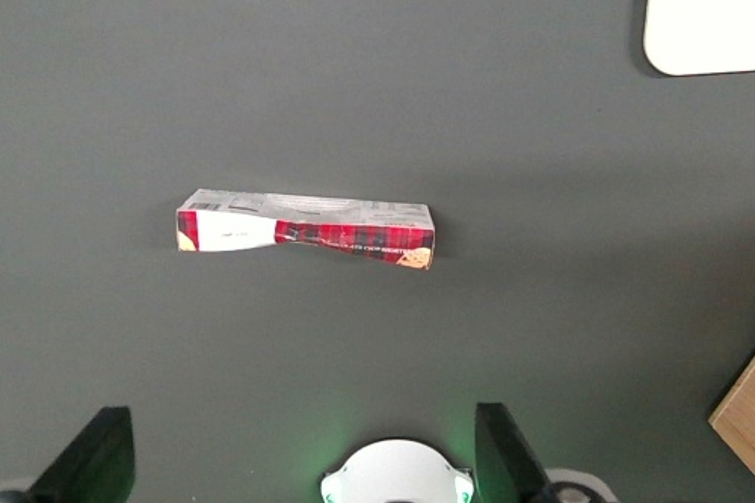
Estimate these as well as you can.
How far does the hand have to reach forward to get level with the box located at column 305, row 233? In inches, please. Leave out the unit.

14.4

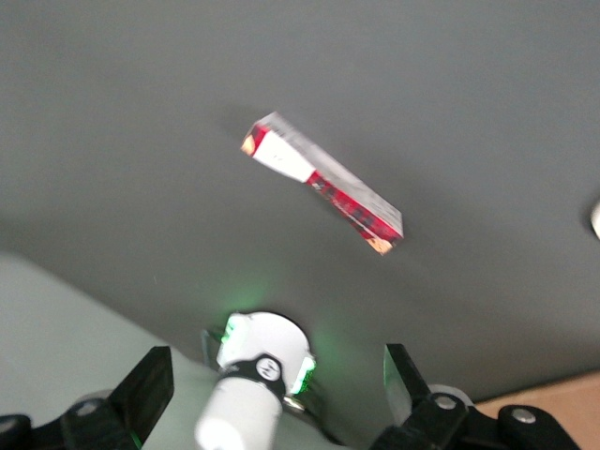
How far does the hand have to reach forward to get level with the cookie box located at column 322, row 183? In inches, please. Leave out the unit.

12.3

